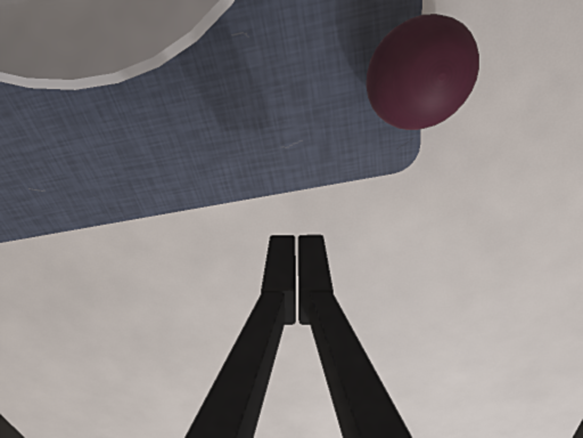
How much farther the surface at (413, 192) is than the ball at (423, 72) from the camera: 6.1 centimeters.
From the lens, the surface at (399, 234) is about 16.6 centimeters away.
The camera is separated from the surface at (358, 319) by 19.7 centimeters.
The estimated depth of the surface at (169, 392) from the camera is 23.8 centimeters.
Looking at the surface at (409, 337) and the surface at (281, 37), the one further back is the surface at (409, 337).
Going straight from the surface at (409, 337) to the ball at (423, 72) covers 17.8 centimeters.
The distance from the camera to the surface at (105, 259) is 17.7 centimeters.
